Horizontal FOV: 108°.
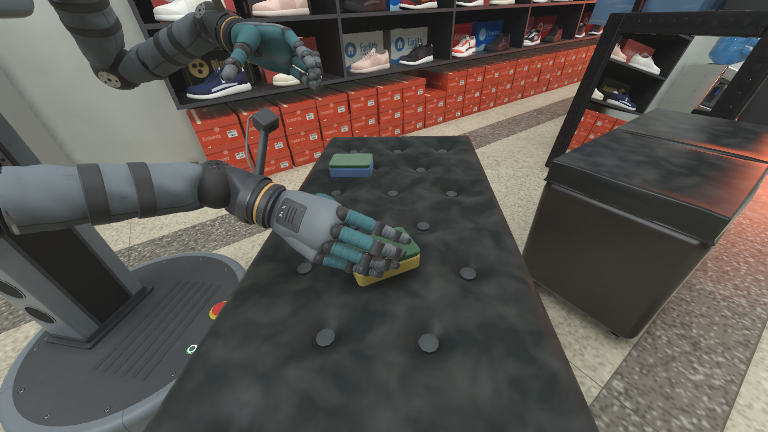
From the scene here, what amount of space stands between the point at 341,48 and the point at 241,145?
75.3 cm

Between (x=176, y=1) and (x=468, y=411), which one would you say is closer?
(x=468, y=411)

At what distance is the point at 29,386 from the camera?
0.509 meters

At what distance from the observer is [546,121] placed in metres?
2.185

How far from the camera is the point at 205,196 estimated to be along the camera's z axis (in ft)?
1.128

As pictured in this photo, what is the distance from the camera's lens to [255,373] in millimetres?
297

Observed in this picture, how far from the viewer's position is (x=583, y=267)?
29.33 inches

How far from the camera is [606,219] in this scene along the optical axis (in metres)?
0.657

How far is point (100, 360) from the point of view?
542 mm

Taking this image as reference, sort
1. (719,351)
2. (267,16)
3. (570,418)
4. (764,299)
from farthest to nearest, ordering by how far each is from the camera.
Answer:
(267,16) → (764,299) → (719,351) → (570,418)

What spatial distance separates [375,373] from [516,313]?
18.1 cm

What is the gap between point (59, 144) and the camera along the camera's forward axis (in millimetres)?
1333

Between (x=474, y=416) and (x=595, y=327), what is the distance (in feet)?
2.446

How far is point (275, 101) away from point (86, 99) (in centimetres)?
83.0

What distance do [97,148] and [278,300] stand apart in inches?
67.87

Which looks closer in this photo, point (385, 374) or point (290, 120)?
point (385, 374)

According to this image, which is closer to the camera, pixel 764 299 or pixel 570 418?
pixel 570 418

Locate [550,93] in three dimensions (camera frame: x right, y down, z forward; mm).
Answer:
(1687, -1241, 2858)

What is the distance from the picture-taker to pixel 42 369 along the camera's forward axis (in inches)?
21.01

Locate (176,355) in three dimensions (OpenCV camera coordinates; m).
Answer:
(-0.401, 0.270, 0.545)

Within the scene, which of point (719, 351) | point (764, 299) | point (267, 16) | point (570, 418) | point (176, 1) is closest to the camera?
point (570, 418)

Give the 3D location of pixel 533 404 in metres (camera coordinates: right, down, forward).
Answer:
(0.140, 0.176, 0.263)

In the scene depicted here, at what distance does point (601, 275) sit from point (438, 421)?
2.232ft
